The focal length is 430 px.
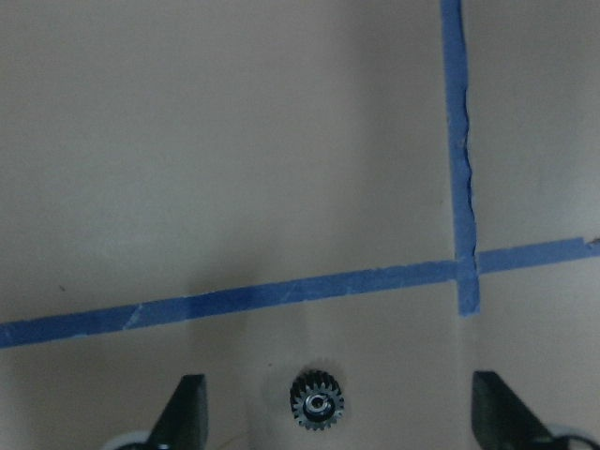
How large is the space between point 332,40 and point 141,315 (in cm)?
13.0

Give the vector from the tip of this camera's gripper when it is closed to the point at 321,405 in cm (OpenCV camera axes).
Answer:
(-0.5, 1.8, 2.4)

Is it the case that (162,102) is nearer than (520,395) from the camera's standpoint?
Yes

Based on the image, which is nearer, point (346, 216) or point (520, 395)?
point (346, 216)

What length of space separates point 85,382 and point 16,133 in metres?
0.099

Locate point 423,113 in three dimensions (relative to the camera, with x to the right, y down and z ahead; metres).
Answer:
(0.048, -0.045, 0.174)

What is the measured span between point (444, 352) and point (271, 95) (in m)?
0.131

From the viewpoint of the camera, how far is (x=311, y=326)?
181 millimetres

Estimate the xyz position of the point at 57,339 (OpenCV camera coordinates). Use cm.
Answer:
(-9.6, 4.4, 17.0)

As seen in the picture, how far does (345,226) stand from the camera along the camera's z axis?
0.580 ft

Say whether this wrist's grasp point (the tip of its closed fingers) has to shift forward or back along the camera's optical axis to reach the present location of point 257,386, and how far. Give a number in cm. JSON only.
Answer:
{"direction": "forward", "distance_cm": 2.2}

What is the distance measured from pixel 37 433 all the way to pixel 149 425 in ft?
0.145

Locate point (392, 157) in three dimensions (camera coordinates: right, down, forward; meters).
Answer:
(0.036, -0.028, 0.175)

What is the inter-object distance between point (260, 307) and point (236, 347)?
0.76 inches

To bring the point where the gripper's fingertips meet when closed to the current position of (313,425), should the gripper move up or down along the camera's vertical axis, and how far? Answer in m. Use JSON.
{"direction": "down", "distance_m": 0.026}

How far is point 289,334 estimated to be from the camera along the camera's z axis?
0.181 m

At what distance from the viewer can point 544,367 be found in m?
0.198

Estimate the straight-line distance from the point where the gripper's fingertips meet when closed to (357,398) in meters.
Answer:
0.035

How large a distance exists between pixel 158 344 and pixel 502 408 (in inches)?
4.95

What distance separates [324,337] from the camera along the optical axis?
18.3cm

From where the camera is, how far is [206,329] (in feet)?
0.578

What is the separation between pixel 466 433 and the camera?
0.649 ft

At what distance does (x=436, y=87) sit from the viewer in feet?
0.567

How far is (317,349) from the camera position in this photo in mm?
183

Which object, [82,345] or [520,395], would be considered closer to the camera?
[82,345]
